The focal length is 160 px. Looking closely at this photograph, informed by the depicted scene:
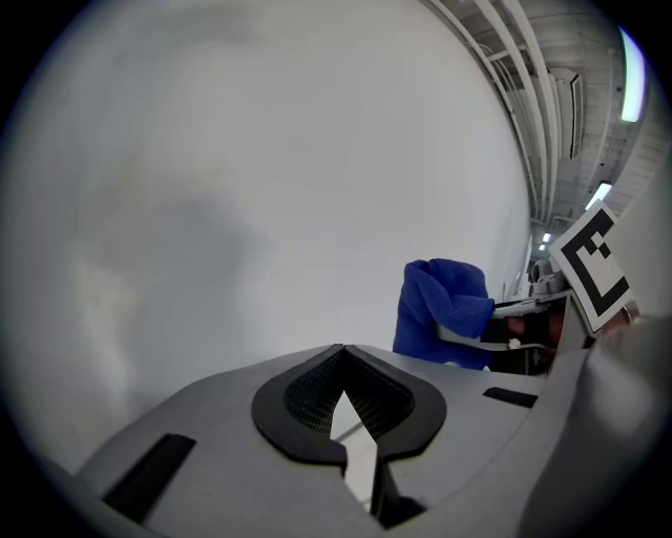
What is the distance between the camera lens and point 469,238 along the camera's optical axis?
2.019 ft

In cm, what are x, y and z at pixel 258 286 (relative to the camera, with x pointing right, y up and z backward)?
(-16.7, -3.7, -30.8)

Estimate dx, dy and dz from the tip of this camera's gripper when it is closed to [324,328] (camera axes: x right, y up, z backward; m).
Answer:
(-0.047, -0.111, -0.307)

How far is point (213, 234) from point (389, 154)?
0.435 m

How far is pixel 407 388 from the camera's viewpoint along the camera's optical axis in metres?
0.056

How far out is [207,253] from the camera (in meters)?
0.245

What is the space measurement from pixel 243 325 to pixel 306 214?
0.281m

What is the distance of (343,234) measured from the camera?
359 millimetres

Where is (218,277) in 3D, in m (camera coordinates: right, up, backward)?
(-0.235, -0.019, -0.267)

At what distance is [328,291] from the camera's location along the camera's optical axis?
388mm

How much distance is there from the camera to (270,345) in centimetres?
35.9

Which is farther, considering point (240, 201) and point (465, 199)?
point (465, 199)

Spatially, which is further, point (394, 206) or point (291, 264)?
point (394, 206)

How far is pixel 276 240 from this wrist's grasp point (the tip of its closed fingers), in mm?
253

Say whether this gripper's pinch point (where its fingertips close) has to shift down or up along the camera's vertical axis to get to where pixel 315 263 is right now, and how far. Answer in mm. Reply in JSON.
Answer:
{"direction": "up", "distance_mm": 65}

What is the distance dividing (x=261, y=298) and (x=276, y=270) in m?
0.072

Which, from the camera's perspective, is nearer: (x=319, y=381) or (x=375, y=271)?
(x=319, y=381)

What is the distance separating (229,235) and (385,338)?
56.4cm

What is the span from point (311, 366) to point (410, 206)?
47.3cm

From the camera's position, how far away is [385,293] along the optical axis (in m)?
0.475

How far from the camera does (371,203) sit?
0.365 meters

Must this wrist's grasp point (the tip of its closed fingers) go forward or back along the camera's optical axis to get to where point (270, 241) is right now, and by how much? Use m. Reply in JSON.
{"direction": "forward", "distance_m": 0.183}

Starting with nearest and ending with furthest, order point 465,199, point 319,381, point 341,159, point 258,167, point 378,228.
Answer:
point 319,381 < point 258,167 < point 341,159 < point 378,228 < point 465,199

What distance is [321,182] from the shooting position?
0.983ft

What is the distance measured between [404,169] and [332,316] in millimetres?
452

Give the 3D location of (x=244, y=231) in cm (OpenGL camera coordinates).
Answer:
(-17.7, 6.8, -26.5)

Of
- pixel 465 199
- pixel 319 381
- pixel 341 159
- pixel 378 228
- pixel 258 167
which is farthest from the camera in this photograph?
pixel 465 199
